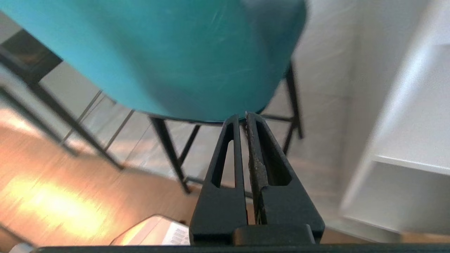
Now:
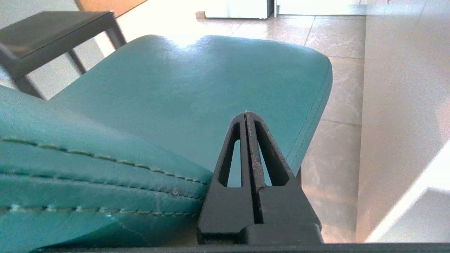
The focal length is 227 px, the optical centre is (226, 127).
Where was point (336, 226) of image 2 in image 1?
[325, 194]
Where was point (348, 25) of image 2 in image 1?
out of view
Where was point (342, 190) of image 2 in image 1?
[333, 162]
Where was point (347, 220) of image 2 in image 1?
[336, 189]
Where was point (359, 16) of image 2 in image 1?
out of view
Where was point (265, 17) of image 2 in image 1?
out of view
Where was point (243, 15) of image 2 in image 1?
out of view
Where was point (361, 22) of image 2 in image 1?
out of view
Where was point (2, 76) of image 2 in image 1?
out of view
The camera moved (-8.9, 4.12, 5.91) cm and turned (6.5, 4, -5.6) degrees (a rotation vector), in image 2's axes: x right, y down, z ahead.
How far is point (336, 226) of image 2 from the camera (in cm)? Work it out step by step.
Same point in image 1: (325, 194)
Lens distortion: small
Without the rotation = (325, 194) rotated by (-6.5, -4, 5.6) degrees = (302, 230)
Shift in x = 302 - 336 = -34 px
Pixels from centre = 302 - 226 = 76 px
Depth = (focal length * move right - pixels from centre * move ahead) / shift = (227 * (-8.9) - 76 * 5.91) / (-34) = (-2020.3 - 449.16) / (-34) = -2469.46 / (-34) = 72.6 cm
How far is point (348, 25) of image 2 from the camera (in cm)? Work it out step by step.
Same point in image 1: out of view, so can't triangulate
Depth by eye ~ 174.7 cm
